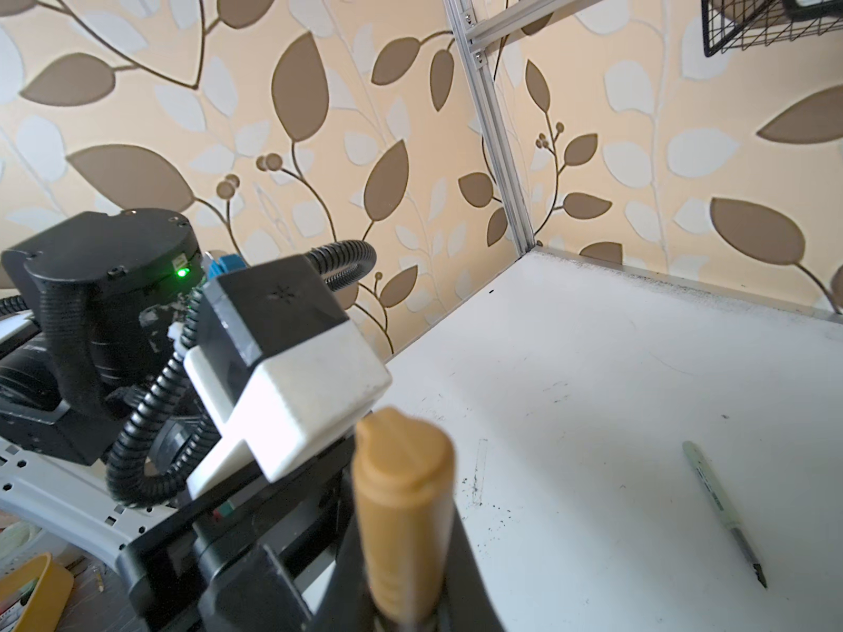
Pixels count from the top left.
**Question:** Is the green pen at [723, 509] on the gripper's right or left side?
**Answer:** right

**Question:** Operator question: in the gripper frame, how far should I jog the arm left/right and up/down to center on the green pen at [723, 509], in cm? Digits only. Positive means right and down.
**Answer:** (29.8, 21.2)

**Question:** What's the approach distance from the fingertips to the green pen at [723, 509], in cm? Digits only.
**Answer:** 15.5

